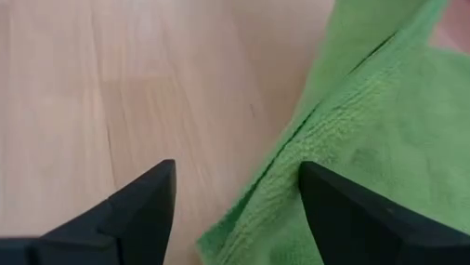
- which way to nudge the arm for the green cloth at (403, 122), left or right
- right
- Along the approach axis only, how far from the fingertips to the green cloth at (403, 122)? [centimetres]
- 8.6 centimetres
